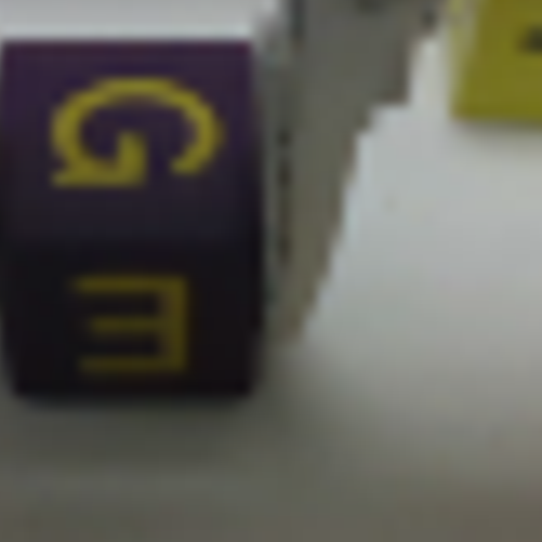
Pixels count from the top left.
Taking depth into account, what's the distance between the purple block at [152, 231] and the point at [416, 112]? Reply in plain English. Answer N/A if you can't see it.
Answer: As the crow flies, the purple block at [152, 231] to the point at [416, 112] is 7.2 centimeters.
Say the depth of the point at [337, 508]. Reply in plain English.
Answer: Looking through the camera, the point at [337, 508] is about 18.1 centimeters away.
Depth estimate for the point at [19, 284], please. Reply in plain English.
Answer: The distance from the camera to the point at [19, 284] is 17.5 centimeters.
